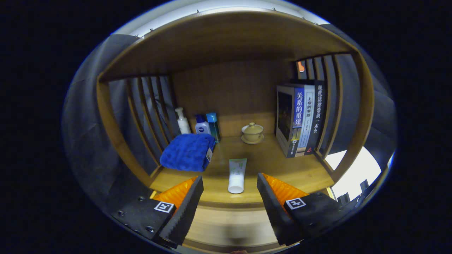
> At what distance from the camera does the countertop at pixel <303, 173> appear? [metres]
0.261 metres
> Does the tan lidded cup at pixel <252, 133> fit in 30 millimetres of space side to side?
No
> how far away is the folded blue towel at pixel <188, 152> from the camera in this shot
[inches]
13.9 inches
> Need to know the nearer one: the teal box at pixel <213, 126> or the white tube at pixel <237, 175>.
The white tube
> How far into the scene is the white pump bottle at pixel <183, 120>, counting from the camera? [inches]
19.1 inches
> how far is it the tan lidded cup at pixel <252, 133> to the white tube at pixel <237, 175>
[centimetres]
20.2 centimetres
